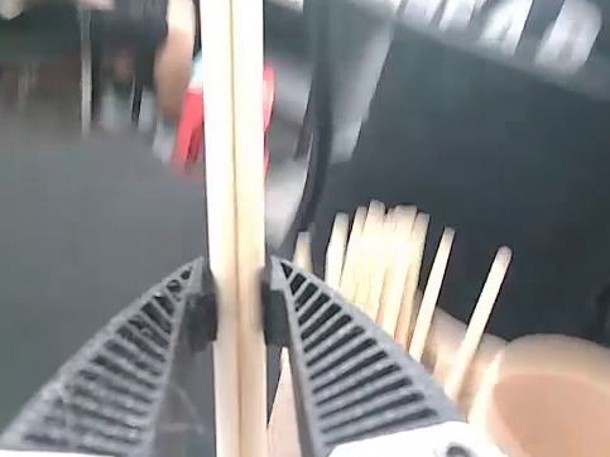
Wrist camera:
i need the depth for point (43, 317)
Round it.
=> about 40 centimeters
i need the depth for point (17, 205)
Round it.
=> about 51 centimeters
i need the depth for point (0, 274)
Round it.
=> about 43 centimeters
i need the depth for point (82, 217)
Round it.
=> about 51 centimeters
i need the depth for point (239, 294)
Round it.
=> about 13 centimeters
i need the depth for point (67, 393)
Round it.
=> about 9 centimeters
Can you estimate how far point (67, 393) is from point (239, 294)? Round it.
=> about 5 centimeters
Is distance camera to point (248, 126) smaller than 9.6 centimeters? (yes/no)
=> no
